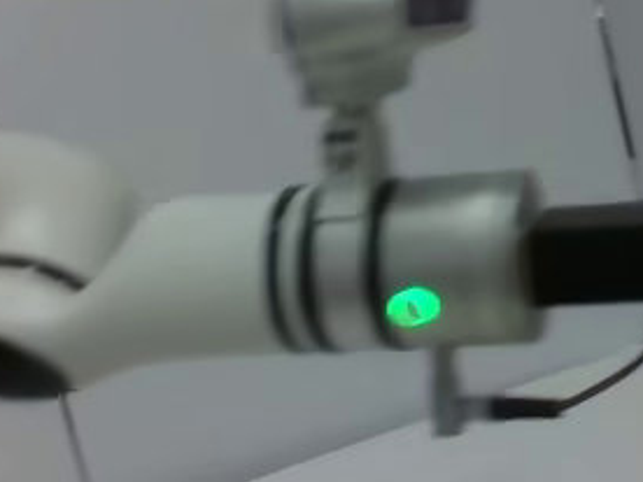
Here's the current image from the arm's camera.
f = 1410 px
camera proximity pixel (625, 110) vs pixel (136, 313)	pixel (136, 313)
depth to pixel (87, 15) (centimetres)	86.1
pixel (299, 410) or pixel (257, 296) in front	pixel (257, 296)
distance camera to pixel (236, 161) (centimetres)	89.6
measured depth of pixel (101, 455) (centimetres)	89.9
